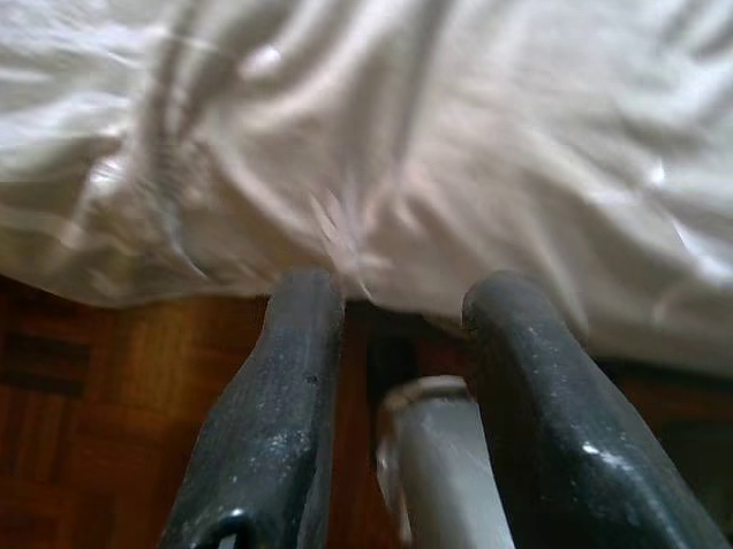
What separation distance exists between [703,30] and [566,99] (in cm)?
7.8

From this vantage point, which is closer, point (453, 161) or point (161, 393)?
point (453, 161)

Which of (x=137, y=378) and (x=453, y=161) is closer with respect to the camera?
(x=453, y=161)

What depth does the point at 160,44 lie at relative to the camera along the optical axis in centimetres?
23.2

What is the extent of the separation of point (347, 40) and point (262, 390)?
211 mm

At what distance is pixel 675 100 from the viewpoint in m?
0.23

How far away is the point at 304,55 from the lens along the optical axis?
0.23 metres

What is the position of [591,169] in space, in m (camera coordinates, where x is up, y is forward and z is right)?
(0.052, 0.228, 0.111)

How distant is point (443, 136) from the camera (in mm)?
231

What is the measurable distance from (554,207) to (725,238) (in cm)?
8.7

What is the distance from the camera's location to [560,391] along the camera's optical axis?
62 millimetres

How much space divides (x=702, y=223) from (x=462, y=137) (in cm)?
12.8

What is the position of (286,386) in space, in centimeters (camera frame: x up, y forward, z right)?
(-1.5, 6.3, -1.1)

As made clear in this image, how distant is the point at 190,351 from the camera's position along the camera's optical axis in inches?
27.57

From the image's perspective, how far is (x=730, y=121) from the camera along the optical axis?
0.743ft

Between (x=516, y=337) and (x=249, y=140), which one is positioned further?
(x=249, y=140)

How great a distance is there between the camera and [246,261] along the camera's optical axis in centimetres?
26.7

